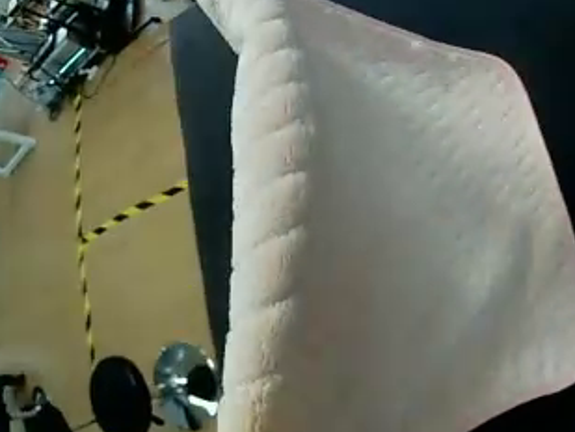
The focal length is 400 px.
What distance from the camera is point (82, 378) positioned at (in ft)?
5.38

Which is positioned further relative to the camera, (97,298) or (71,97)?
(71,97)

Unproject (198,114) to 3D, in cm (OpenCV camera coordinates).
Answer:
(-12.8, -15.6, 57.0)

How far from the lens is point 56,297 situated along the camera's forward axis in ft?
6.05

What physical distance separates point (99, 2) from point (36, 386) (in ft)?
7.89

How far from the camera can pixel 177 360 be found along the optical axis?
1346mm

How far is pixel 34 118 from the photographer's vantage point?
2384 mm

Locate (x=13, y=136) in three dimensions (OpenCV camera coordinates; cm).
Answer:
(-176.9, -63.0, 214.8)

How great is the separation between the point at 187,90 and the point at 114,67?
5.605 feet

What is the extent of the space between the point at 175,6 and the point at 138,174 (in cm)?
97.1

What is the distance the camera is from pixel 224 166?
0.53 metres

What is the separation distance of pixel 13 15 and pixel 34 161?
1111 mm

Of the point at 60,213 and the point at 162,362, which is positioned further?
the point at 60,213

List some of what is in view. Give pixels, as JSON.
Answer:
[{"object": "towel", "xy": [404, 211]}]

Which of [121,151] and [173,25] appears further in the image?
[121,151]

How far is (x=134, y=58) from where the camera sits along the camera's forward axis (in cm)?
188.6

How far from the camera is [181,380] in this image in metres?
1.30

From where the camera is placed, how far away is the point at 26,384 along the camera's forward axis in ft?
6.24
